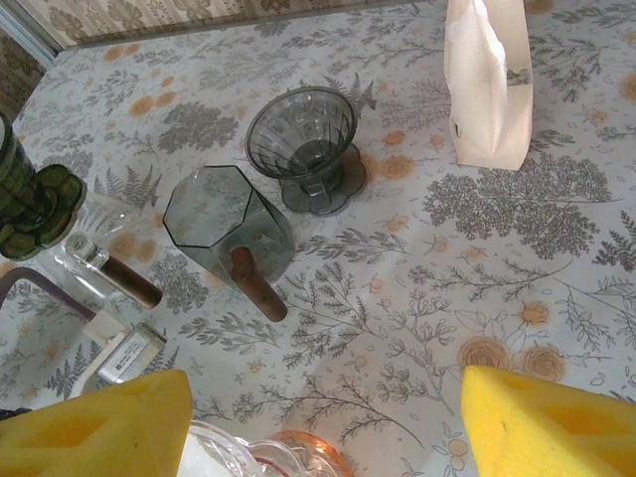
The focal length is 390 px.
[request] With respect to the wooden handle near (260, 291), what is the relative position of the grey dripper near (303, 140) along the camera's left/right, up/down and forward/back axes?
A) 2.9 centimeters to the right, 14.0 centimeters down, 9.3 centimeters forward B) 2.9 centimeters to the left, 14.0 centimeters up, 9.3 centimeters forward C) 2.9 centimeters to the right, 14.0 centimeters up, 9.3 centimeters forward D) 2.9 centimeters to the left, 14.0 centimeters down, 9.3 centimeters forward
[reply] C) 2.9 centimeters to the right, 14.0 centimeters up, 9.3 centimeters forward
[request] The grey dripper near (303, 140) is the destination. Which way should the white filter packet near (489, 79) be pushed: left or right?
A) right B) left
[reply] B) left
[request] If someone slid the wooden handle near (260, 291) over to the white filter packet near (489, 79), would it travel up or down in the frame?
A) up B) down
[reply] A) up
